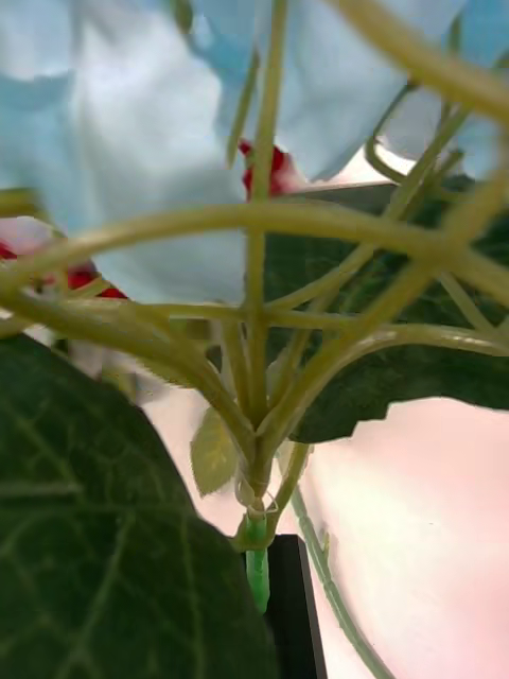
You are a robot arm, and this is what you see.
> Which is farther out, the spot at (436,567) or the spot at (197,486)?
For the spot at (436,567) versus the spot at (197,486), the deeper object is the spot at (197,486).
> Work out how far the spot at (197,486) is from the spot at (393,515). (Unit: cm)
The distance separating the spot at (197,486) and the spot at (393,515) is roughly 10.0 cm.
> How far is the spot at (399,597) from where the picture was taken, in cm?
The estimated depth of the spot at (399,597) from the camera is 18.7 cm.
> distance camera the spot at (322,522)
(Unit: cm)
The depth at the spot at (322,522) is 19.9 cm.
